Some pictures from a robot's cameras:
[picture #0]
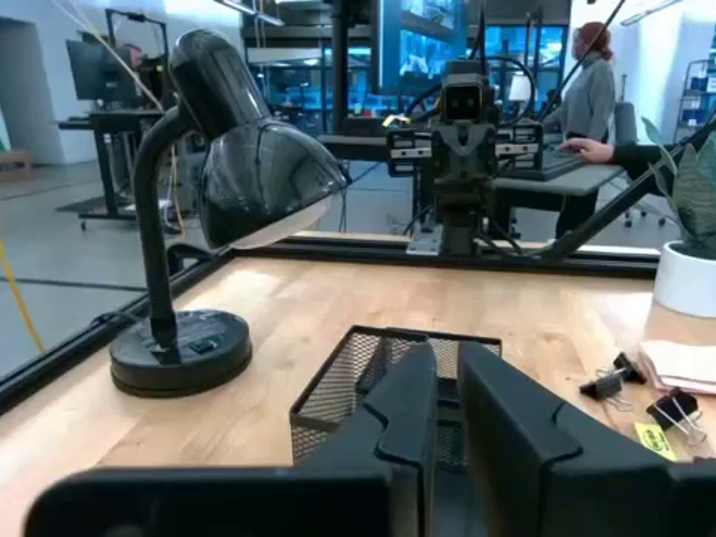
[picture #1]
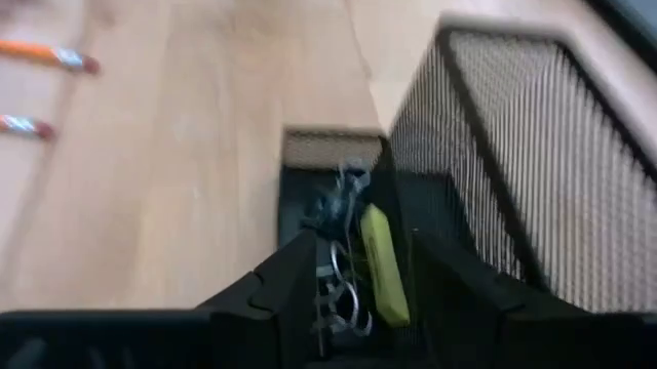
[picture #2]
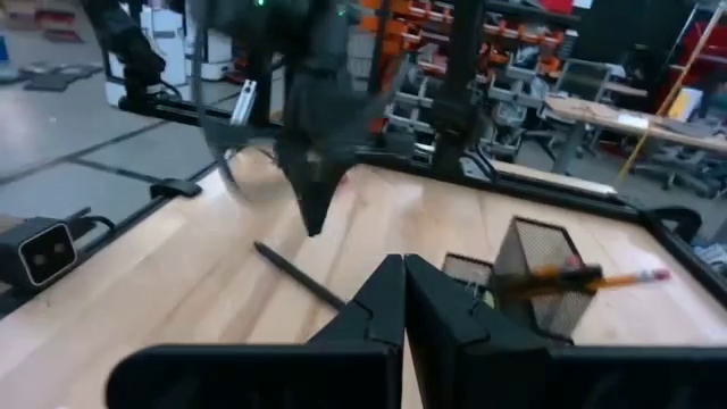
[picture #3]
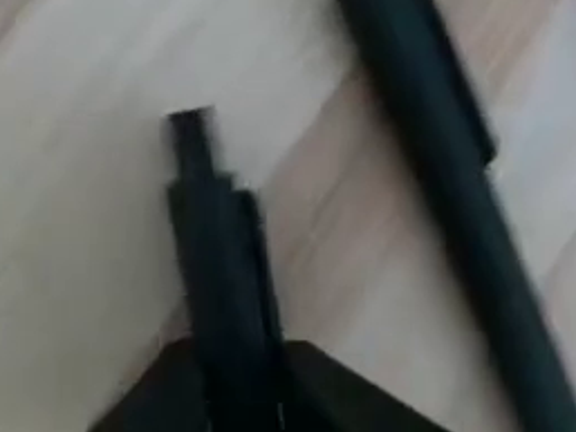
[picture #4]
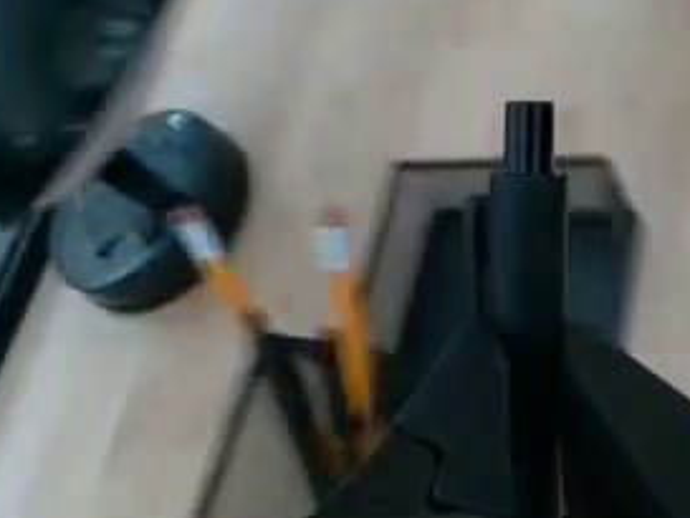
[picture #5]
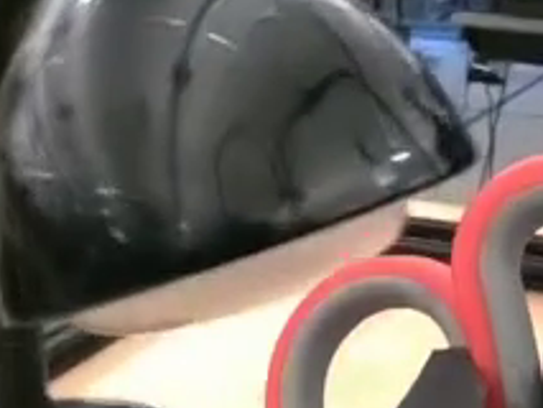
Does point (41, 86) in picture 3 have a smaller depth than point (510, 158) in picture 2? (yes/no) yes
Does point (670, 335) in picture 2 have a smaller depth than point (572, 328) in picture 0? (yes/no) yes
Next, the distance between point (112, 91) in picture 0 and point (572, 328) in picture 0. 382 centimetres
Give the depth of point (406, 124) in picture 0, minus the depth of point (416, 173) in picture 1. 49 centimetres
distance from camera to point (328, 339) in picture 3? 9 centimetres
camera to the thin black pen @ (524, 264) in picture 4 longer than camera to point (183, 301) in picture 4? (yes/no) no
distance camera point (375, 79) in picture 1 25 centimetres
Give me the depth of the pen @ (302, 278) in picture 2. 38 centimetres
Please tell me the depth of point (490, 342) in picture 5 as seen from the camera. 10 centimetres
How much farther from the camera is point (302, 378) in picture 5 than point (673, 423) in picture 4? 5 centimetres
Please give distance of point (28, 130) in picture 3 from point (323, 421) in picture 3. 5 centimetres
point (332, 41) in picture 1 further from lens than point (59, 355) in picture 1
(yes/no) yes
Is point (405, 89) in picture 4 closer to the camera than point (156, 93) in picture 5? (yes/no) no
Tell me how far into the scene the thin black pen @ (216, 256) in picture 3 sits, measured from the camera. 8 centimetres
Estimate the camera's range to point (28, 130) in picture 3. 7 centimetres
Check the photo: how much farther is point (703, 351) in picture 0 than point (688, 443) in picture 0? 10 centimetres
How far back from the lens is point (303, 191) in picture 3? 9 centimetres
